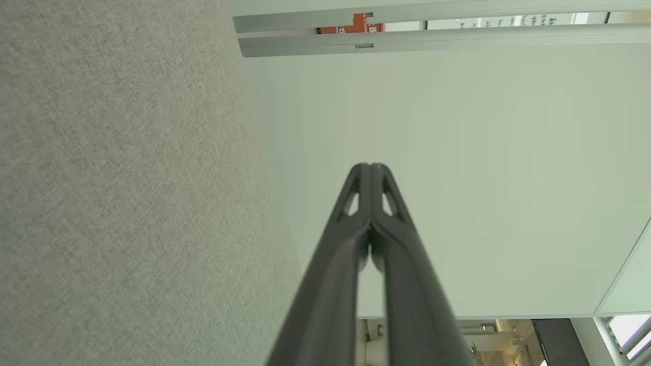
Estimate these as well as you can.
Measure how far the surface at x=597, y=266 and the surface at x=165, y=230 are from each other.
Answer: 109.9 cm.
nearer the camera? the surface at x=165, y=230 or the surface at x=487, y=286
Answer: The surface at x=165, y=230.
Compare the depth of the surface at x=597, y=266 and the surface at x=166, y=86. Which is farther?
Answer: The surface at x=597, y=266.
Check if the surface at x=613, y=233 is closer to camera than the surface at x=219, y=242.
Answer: No.
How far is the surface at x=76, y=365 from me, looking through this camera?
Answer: 16.8 cm.
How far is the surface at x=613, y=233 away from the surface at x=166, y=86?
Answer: 103.6 cm.
